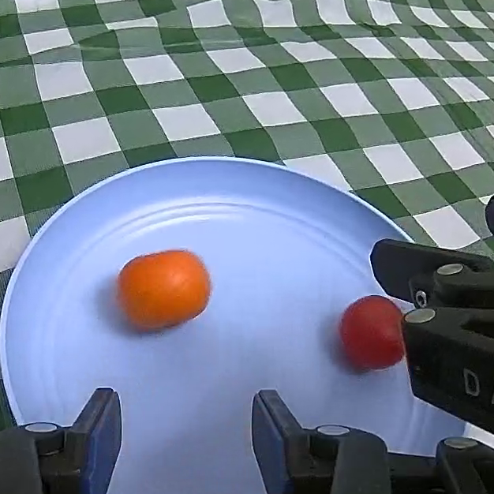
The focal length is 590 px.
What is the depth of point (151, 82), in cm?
36.0
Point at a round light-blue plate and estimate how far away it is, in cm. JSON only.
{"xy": [237, 192], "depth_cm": 29.1}
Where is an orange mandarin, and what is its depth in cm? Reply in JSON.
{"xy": [164, 289], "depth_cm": 23.2}
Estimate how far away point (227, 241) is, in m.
0.282
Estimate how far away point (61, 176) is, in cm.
30.3
